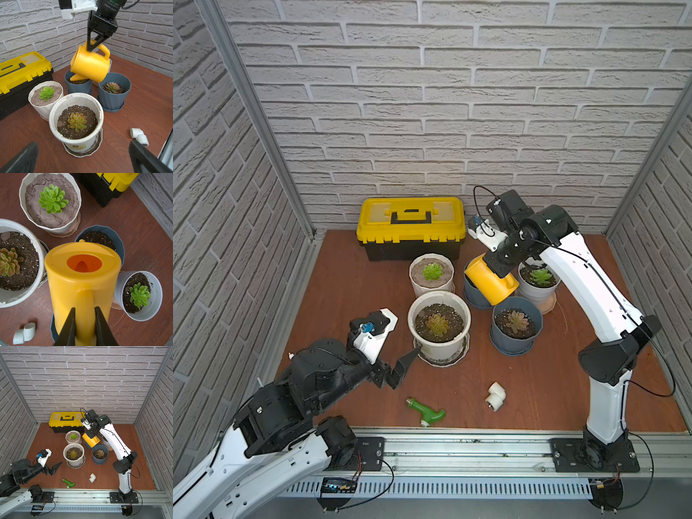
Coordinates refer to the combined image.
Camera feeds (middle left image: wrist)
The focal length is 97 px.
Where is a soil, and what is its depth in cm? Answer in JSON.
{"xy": [95, 237], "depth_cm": 28.1}
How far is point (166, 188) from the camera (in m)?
0.35
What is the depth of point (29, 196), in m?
0.24
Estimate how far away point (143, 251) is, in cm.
40.7
